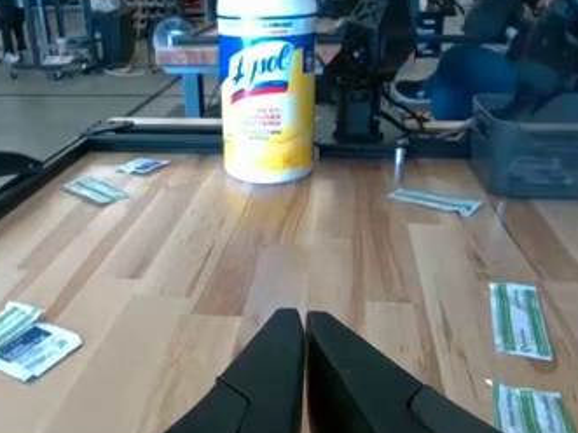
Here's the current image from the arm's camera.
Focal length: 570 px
(1) Estimate the camera's range to the point at (151, 423).
Options: 8.0 centimetres | 15.7 centimetres | 31.0 centimetres | 4.0 centimetres
Solution: 31.0 centimetres
(2) Estimate the camera's range to the point at (275, 135).
Options: 62.7 centimetres | 39.9 centimetres
Solution: 62.7 centimetres
(3) Estimate the camera's range to the point at (318, 423).
Options: 16.9 centimetres | 9.0 centimetres | 4.8 centimetres | 2.6 centimetres
Solution: 9.0 centimetres
